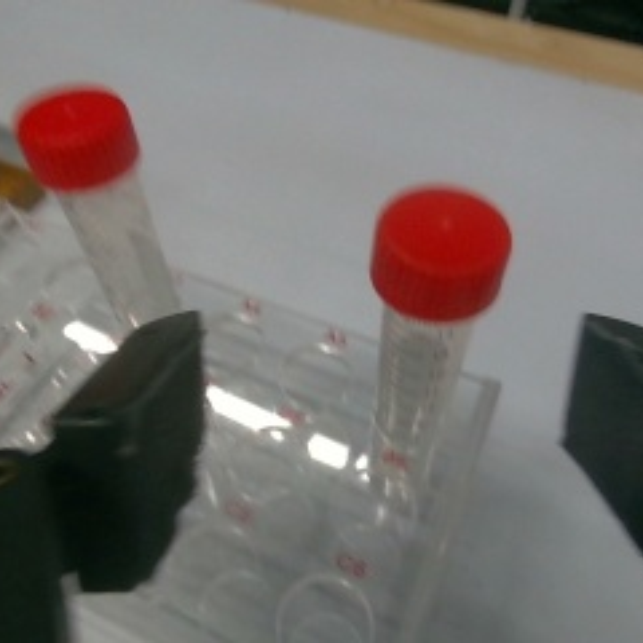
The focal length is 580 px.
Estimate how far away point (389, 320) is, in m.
0.097
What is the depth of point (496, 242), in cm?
8.5
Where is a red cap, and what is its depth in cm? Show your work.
Pixel: (440, 245)
Endpoints: (377, 236), (503, 272)
Size in pixels = sqrt((503 - 377)^2 + (272 - 236)^2) = 131 px
Actual size: about 1.9 cm
Distance = focal length * actual size / size in pixels = 580 * 1.9 / 131 = 8.4 cm
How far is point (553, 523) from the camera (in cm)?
18.7
